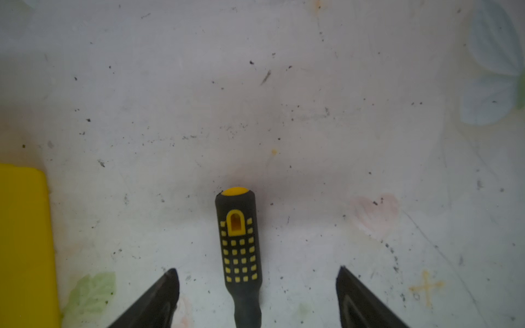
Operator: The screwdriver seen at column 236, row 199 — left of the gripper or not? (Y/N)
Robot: Y
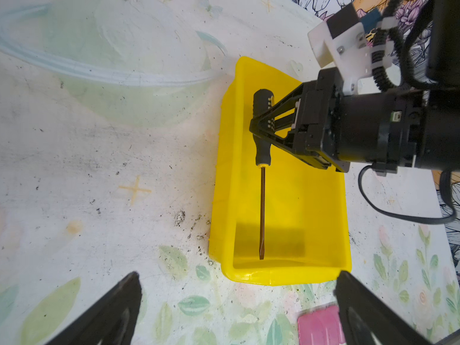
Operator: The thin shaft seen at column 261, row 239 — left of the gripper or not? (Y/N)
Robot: N
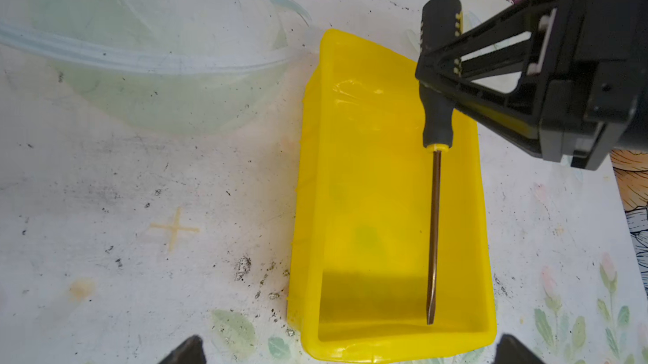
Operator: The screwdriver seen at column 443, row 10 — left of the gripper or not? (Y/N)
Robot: N
